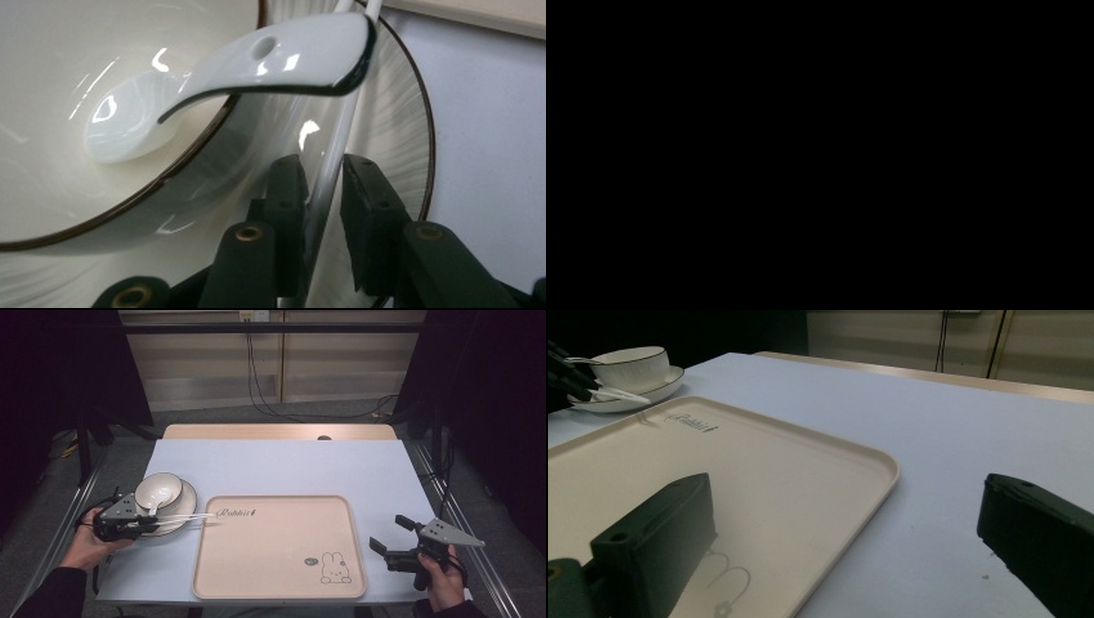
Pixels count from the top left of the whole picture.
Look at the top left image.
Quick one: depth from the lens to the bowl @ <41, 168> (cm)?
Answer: 12.5 cm
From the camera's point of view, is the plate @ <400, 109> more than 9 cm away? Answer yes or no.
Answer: Yes
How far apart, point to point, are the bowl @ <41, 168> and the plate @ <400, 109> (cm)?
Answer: 13.6 cm
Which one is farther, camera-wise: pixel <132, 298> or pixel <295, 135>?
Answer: Pixel <295, 135>
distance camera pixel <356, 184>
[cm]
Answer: 8.4 cm
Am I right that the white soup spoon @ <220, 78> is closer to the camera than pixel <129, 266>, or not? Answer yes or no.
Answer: Yes
